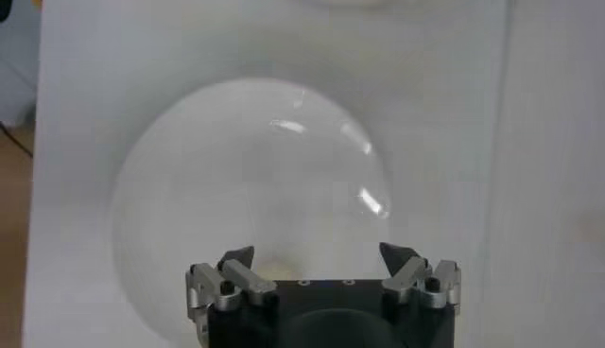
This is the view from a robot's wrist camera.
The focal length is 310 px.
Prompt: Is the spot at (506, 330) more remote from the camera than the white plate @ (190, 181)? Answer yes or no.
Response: yes

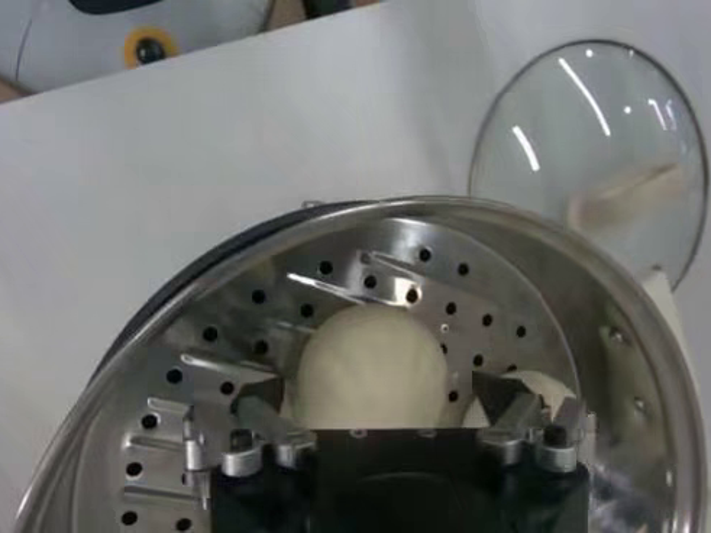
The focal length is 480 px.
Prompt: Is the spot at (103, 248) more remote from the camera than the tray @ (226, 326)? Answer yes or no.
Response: yes

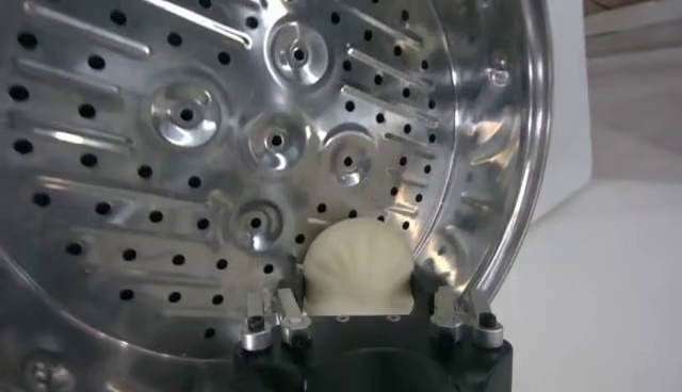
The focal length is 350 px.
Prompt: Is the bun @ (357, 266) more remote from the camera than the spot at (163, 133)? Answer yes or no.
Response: yes

